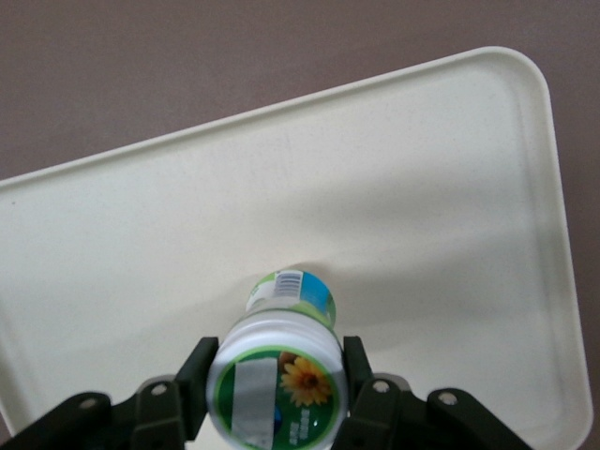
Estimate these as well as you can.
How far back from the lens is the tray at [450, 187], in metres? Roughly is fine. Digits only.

0.22

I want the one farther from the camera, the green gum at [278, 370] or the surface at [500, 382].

surface at [500, 382]

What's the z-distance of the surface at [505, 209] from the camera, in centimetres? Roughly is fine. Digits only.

22

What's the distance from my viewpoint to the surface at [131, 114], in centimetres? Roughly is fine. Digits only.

22

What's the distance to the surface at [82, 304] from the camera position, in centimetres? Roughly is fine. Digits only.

24

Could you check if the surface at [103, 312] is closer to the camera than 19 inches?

Yes

